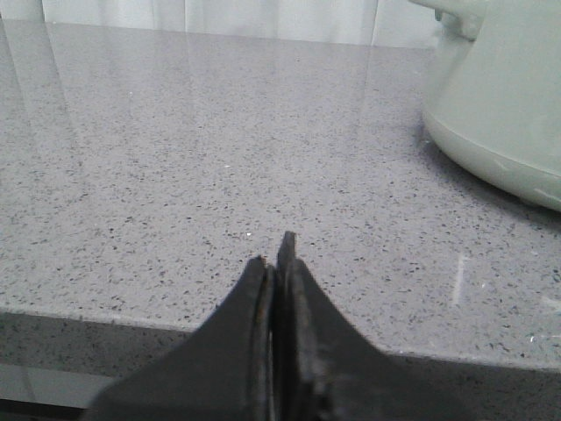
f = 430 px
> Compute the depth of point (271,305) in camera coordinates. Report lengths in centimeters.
11.3 centimeters
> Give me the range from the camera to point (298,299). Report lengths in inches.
3.8 inches
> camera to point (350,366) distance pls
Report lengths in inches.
2.7 inches
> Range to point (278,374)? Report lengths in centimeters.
10.5 centimeters
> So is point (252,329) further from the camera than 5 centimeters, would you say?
yes
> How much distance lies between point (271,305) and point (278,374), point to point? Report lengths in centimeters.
1.6 centimeters
